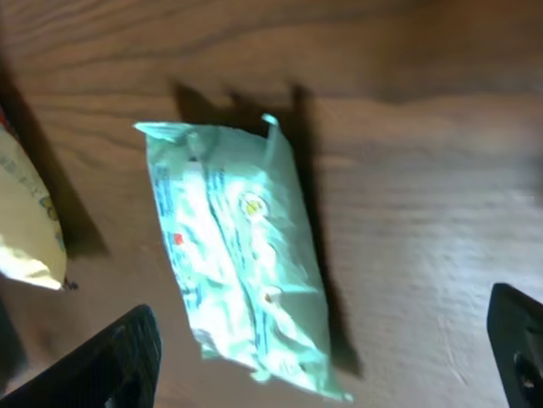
Q: So if I just push forward from here, do I pass within 0.02 meters of the pale green crinkled plastic packet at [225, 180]?
A: nope
Q: how far forward must the claw go to be level with the pale green crinkled plastic packet
I need it in metres. Just the number.
A: 0.059
